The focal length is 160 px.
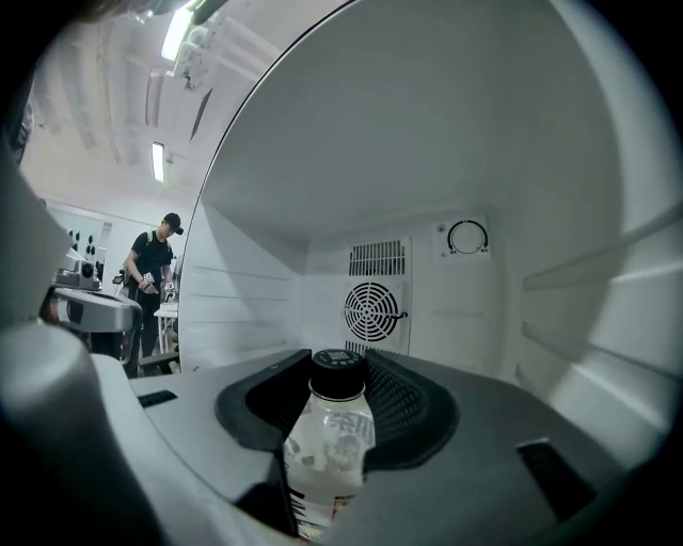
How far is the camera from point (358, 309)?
0.232 metres

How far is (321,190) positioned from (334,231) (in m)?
0.107

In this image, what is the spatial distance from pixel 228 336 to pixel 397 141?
1.079 ft

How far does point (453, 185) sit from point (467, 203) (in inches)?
1.58

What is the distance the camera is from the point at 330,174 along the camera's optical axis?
0.473 ft

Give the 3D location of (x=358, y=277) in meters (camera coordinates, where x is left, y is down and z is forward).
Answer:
(-0.026, 0.010, 0.246)

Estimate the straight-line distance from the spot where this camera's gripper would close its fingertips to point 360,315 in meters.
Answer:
0.127

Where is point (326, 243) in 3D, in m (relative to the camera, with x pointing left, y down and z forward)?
(0.029, -0.052, 0.298)

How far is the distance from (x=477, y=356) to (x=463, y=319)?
0.152 feet

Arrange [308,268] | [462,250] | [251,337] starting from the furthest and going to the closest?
[308,268] > [251,337] > [462,250]

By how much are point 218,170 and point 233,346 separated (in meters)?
0.258

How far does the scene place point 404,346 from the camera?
0.189m

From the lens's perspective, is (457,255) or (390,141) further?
(457,255)

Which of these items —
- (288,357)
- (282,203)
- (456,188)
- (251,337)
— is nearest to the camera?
(288,357)

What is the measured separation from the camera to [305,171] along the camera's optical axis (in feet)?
0.467

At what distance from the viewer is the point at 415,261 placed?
0.644ft

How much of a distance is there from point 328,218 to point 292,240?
123 millimetres

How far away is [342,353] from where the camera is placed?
100 mm

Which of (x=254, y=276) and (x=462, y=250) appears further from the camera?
(x=254, y=276)

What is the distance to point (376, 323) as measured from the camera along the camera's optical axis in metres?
0.212

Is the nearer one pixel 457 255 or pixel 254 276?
pixel 457 255

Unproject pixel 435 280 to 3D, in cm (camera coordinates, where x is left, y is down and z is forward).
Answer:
(-11.4, 1.2, 17.8)

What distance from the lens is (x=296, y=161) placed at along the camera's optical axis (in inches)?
5.13

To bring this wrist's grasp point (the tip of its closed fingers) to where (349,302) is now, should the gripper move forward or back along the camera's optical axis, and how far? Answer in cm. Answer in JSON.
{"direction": "forward", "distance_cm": 13.7}

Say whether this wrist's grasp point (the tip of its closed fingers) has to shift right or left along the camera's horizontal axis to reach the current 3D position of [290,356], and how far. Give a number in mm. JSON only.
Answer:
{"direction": "left", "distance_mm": 24}

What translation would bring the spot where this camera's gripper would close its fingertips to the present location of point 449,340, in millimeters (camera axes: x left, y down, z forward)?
(-133, 28, 52)

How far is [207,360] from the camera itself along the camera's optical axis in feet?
0.624
